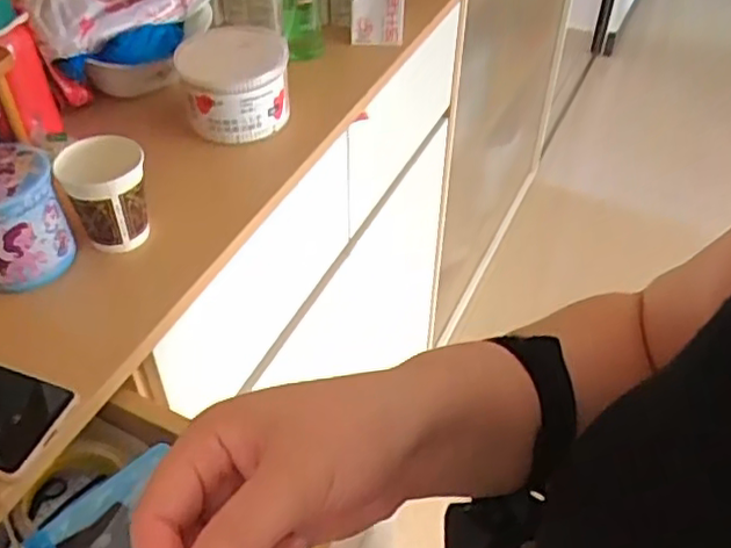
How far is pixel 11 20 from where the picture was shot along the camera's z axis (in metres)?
0.693

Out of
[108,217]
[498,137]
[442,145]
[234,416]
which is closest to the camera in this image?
[234,416]

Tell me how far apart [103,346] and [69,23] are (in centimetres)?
31.9

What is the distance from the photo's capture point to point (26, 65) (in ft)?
2.340

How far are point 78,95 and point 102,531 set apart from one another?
1.516 feet

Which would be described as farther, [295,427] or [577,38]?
[577,38]

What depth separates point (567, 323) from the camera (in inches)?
17.74

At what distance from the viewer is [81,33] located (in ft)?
2.348

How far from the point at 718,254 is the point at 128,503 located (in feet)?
1.372

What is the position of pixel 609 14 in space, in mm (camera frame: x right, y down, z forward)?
(851, -905, 2574)

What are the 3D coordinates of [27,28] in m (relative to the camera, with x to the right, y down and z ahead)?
(-0.324, -0.235, 0.682)

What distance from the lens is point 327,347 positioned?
1.415 meters

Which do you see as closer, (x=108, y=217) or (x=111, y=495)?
(x=111, y=495)

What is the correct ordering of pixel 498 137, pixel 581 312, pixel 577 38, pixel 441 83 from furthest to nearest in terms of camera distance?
pixel 577 38
pixel 498 137
pixel 441 83
pixel 581 312

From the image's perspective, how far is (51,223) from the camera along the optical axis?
0.594 metres

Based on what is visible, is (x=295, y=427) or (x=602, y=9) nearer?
(x=295, y=427)

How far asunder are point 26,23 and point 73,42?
0.046 metres

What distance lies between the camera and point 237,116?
2.397 feet

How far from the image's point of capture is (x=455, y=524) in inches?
15.31

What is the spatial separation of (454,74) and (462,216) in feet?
2.091

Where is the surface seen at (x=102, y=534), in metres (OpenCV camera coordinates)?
(-0.188, 0.186, 0.515)

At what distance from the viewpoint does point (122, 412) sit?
59.1cm

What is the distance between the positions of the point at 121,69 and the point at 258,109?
15.7 centimetres
